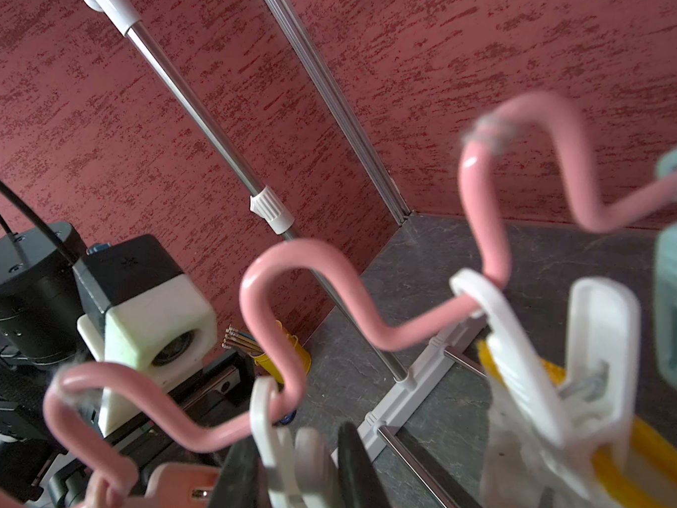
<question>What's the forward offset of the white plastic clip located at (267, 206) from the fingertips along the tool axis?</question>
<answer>Approximately 30.1 centimetres</answer>
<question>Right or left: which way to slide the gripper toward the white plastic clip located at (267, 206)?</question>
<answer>Left</answer>
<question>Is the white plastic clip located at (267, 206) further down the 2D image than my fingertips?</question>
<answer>No</answer>
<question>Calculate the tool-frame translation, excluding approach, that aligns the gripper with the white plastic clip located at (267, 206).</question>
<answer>Left: 4.0 centimetres, down: 3.6 centimetres</answer>
